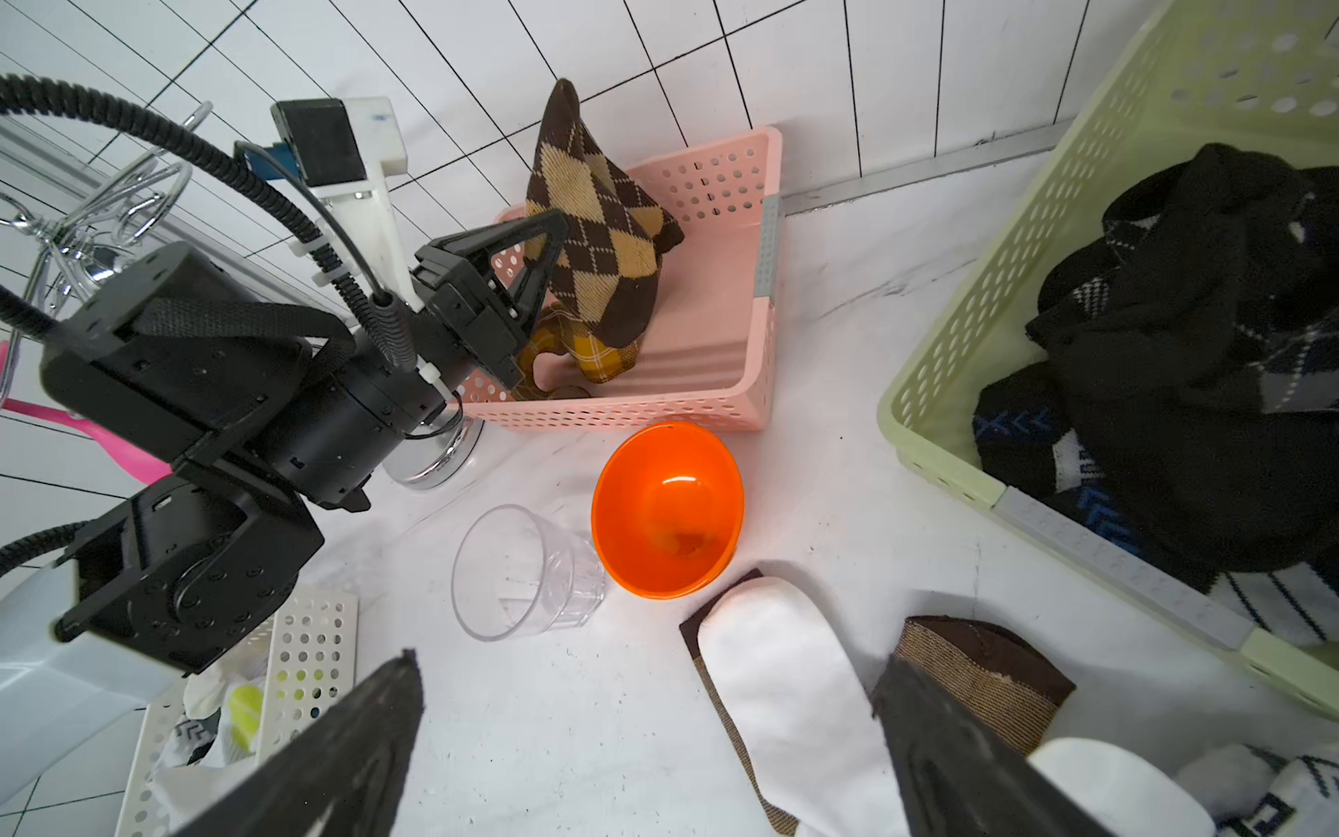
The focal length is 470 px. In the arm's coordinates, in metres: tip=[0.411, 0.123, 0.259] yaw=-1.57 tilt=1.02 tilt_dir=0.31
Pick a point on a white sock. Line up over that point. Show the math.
White sock: at (783, 675)
Going straight down, the gripper lands at: (824, 685)
Gap right in the picture: about -0.024 m
Gap up in the picture: about 0.005 m
Picture right, in the arm's axes = (cos(yaw), sin(yaw)) = (cos(-1.57), sin(-1.57)) = (0.001, -1.000)
Picture up, in the arm's axes = (-sin(yaw), cos(yaw)) = (1.000, 0.001)
Move = gap right * picture right + gap up * picture up = -0.024 * (0.001, -1.000) + 0.005 * (1.000, 0.001) = (0.005, 0.024) m
New position = tip + move = (0.411, 0.123) + (0.005, 0.024) = (0.416, 0.147) m
Distance to move = sqrt(0.005^2 + 0.024^2) = 0.025 m
Lined up before the move (within 0.02 m)? 0.025 >= 0.02, so no
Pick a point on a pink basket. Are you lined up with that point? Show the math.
Pink basket: at (699, 376)
Going straight down, the gripper lands at: (824, 685)
Gap right in the picture: about -0.069 m
Gap up in the picture: about 0.218 m
Picture right, in the arm's axes = (cos(yaw), sin(yaw)) = (cos(-1.57), sin(-1.57)) = (0.001, -1.000)
Picture up, in the arm's axes = (-sin(yaw), cos(yaw)) = (1.000, 0.001)
Move = gap right * picture right + gap up * picture up = -0.069 * (0.001, -1.000) + 0.218 * (1.000, 0.001) = (0.218, 0.069) m
New position = tip + move = (0.411, 0.123) + (0.218, 0.069) = (0.629, 0.192) m
Distance to move = sqrt(0.218^2 + 0.069^2) = 0.229 m
Lined up (within 0.02 m)? 0.229 >= 0.02, so no
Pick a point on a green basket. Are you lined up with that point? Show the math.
Green basket: at (1197, 56)
Going straight down, the gripper lands at: (824, 685)
Gap right in the picture: about 0.260 m
Gap up in the picture: about 0.301 m
Picture right, in the arm's axes = (cos(yaw), sin(yaw)) = (cos(-1.57), sin(-1.57)) = (0.001, -1.000)
Picture up, in the arm's axes = (-sin(yaw), cos(yaw)) = (1.000, 0.001)
Move = gap right * picture right + gap up * picture up = 0.260 * (0.001, -1.000) + 0.301 * (1.000, 0.001) = (0.301, -0.260) m
New position = tip + move = (0.411, 0.123) + (0.301, -0.260) = (0.712, -0.137) m
Distance to move = sqrt(0.301^2 + (-0.260)^2) = 0.398 m
Lined up (within 0.02 m)? 0.398 >= 0.02, so no
